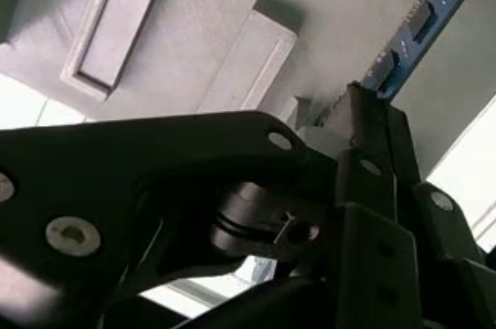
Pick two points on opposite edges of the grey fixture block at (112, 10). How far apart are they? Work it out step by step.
Real size ≈ 1.7 cm
Endpoints: (90, 1), (142, 23)
Size in the image = sqrt((142 - 90)^2 + (23 - 1)^2) = 56 px
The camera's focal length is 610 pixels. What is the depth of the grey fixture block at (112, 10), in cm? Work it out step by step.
Distance from the camera = focal length * real size / size in the image = 610 * 1.7 / 56 = 18.5 cm
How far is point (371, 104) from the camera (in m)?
0.152
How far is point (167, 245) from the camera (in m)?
0.100
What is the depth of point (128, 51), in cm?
20.6
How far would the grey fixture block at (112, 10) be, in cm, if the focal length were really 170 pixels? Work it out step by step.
Distance from the camera = focal length * real size / size in the image = 170 * 1.7 / 56 = 5.2 cm
